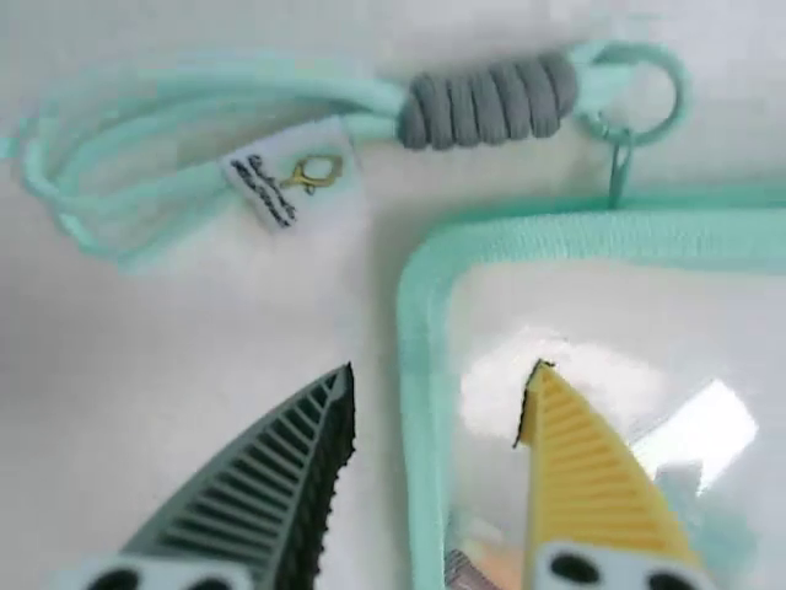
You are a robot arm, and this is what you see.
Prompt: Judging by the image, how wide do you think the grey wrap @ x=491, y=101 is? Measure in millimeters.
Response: 19 mm.

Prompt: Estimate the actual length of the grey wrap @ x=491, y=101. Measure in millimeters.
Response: 43 mm.

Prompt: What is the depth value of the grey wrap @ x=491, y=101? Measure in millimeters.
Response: 136 mm.

